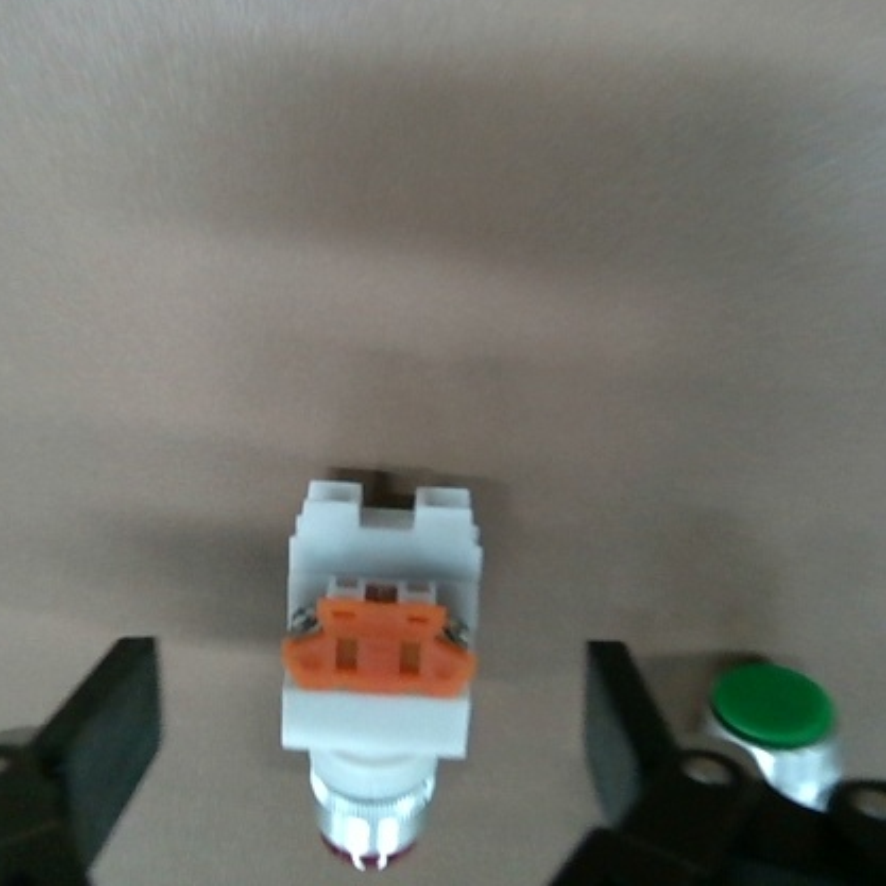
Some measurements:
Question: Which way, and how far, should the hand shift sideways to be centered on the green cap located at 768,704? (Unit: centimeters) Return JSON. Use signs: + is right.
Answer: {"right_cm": 8.5}

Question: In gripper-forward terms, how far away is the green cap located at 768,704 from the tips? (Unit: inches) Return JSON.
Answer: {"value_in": 0.4}

